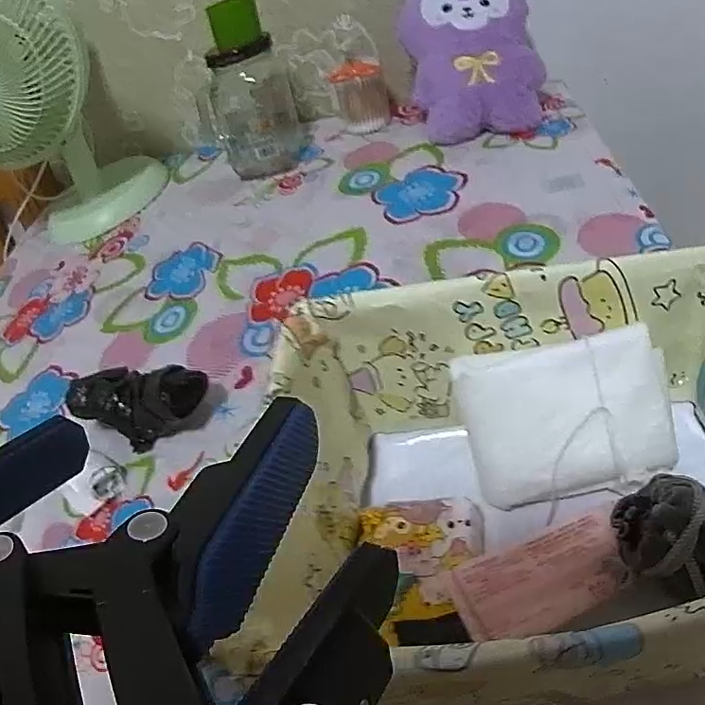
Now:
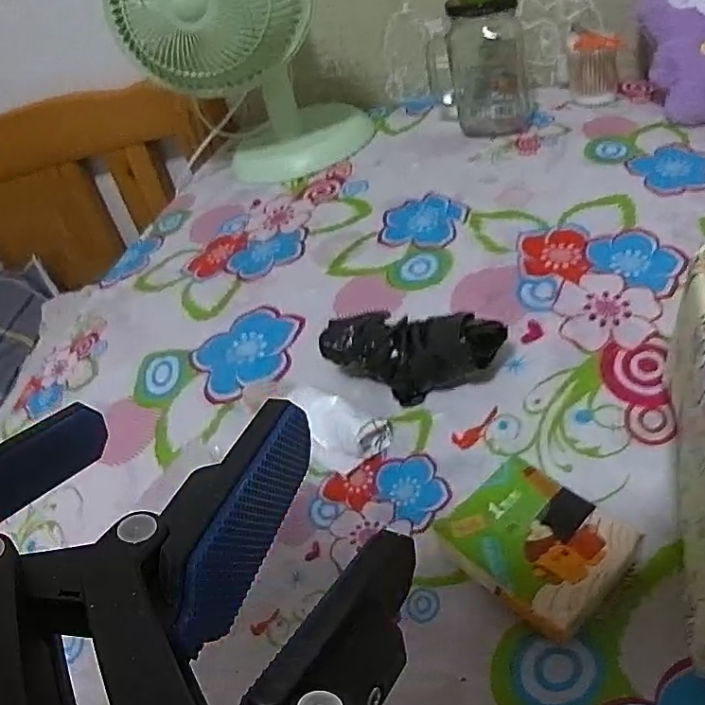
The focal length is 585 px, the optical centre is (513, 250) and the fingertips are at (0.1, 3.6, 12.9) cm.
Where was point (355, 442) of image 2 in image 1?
[90, 488]
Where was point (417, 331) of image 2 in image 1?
[137, 386]
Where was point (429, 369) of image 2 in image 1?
[145, 420]
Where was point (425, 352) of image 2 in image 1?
[140, 405]
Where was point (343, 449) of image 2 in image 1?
[85, 493]
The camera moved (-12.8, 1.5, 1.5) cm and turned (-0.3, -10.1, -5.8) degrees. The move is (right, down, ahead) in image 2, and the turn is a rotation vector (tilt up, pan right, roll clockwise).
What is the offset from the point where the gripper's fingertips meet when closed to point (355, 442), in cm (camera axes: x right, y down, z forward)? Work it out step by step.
In image 1: (90, 488)
Lens distortion: too large to triangulate
Estimated depth ≈ 27.3 cm
Right of the camera ≈ -7.9 cm
Down from the camera ≈ 9.6 cm
From the fingertips = (right, down, depth) - fingertips = (-7.9, 9.6, 27.3) - (0.1, 3.6, 12.9) = (-8.0, 6.0, 14.4) cm
Between the fingers? no
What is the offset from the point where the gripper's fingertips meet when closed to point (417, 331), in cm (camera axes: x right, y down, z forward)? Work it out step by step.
In image 1: (137, 386)
Lens distortion: too large to triangulate
Estimated depth ≈ 31.8 cm
Right of the camera = (x - centre x) × depth / focal length = (417 - 513) × 31.8 / 585 = -5.2 cm
Down from the camera = (y - centre y) × depth / focal length = (331 - 250) × 31.8 / 585 = 4.4 cm
From the fingertips = (right, down, depth) - fingertips = (-5.2, 4.4, 31.8) - (0.1, 3.6, 12.9) = (-5.3, 0.8, 18.9) cm
Between the fingers? no
